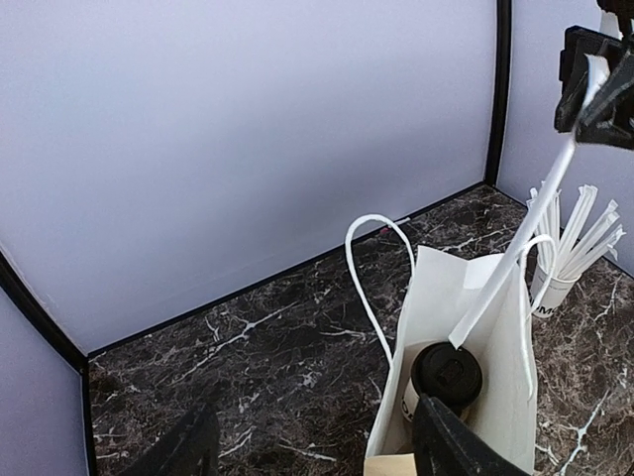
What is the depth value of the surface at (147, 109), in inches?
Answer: 18.0in
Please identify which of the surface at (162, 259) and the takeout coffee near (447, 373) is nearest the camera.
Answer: the takeout coffee near (447, 373)
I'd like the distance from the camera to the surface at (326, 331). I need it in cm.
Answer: 58.4cm
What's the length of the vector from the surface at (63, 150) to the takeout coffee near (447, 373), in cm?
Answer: 61.5cm
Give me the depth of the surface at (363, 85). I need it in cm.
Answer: 60.7cm
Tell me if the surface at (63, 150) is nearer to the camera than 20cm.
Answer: no
